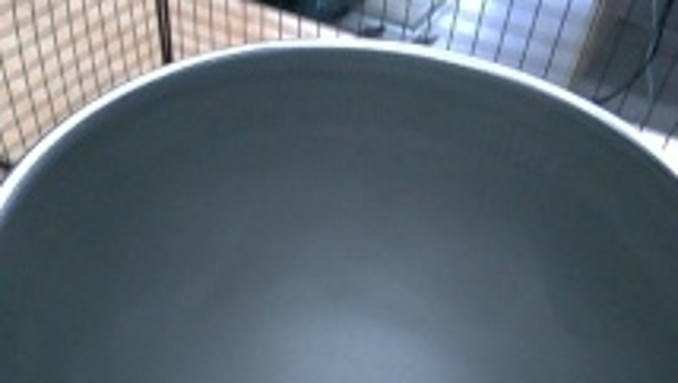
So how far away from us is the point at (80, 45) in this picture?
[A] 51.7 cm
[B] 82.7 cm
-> A
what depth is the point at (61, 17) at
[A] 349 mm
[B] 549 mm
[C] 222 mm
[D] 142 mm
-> B
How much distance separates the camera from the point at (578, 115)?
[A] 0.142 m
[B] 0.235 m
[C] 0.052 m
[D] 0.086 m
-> D
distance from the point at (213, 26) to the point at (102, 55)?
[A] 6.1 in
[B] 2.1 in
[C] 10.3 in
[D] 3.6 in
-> D
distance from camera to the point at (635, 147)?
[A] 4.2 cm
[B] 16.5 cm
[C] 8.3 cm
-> C
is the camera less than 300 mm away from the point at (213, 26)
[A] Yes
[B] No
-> B
